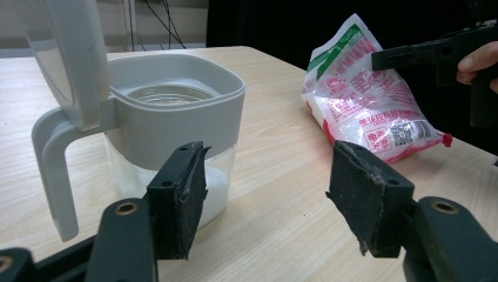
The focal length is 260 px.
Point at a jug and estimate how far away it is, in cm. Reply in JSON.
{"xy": [154, 91], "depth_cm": 16.8}
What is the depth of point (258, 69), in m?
0.518
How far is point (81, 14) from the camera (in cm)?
7.1
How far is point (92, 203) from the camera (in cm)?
18.5
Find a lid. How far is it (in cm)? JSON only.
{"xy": [61, 22], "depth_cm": 6.9}
